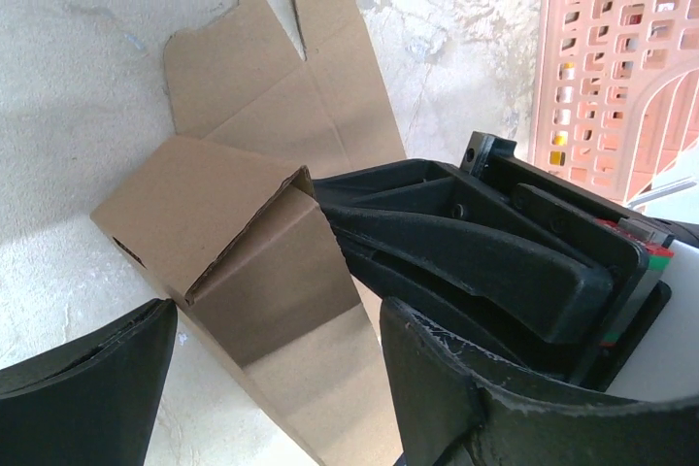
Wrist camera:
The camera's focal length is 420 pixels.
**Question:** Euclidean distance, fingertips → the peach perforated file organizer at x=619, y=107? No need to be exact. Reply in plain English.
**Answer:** Right now, the peach perforated file organizer is 15 inches from the gripper tips.

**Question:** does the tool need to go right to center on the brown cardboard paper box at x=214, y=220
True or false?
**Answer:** false

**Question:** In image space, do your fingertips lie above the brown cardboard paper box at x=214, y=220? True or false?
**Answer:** False.

